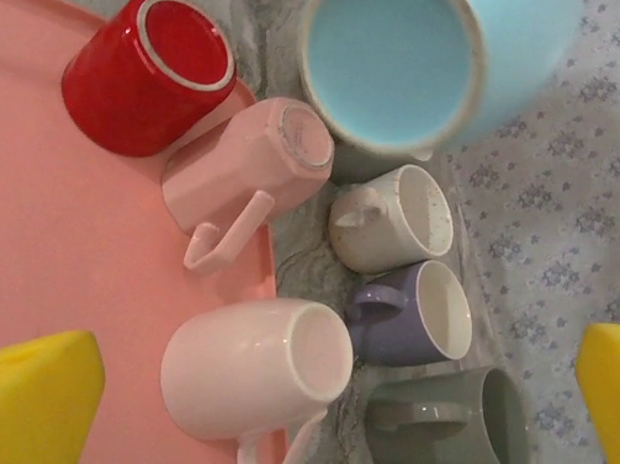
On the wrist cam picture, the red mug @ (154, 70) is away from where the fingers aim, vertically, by 5 mm up.
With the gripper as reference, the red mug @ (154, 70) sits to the left.
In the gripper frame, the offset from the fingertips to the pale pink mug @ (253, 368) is 45 mm left, 134 mm down and 117 mm forward.
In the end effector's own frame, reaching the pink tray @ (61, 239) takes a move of 164 mm left, 87 mm down and 171 mm forward.
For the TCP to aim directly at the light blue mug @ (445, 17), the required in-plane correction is 27 mm right and 55 mm up.
